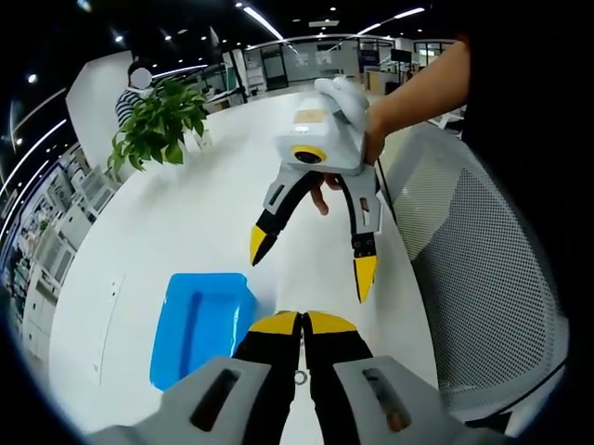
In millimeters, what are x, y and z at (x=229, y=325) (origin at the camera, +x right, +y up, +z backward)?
(-94, -135, -221)

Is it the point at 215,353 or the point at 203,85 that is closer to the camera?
the point at 215,353

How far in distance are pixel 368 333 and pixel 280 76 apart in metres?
6.616

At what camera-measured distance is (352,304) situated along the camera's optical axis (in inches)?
8.82

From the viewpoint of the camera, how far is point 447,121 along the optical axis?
4.306 feet

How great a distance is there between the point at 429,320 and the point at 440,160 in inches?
10.05

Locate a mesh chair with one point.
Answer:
(482, 277)

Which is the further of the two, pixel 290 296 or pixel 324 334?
pixel 290 296

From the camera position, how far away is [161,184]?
0.576 m

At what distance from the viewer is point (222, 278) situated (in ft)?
0.732

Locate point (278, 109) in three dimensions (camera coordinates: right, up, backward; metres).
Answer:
(-0.125, 0.641, -0.972)

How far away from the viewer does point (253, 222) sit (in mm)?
355

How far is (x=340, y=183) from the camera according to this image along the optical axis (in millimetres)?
195

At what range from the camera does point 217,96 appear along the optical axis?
4.611 feet

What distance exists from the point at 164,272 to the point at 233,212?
7.38 inches

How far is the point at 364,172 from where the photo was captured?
18.0 centimetres

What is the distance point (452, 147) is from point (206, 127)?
1.299 m

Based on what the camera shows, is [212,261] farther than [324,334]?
Yes
